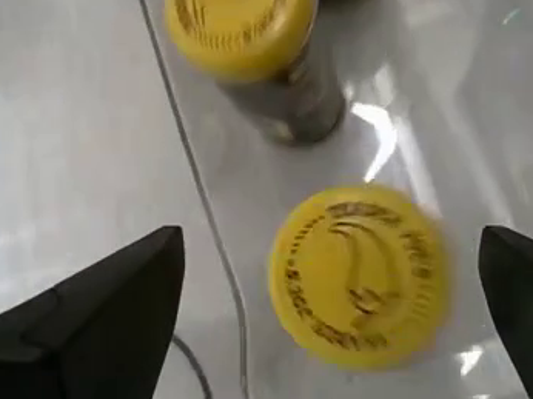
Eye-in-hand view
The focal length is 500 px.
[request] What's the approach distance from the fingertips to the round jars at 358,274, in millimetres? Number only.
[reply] 18
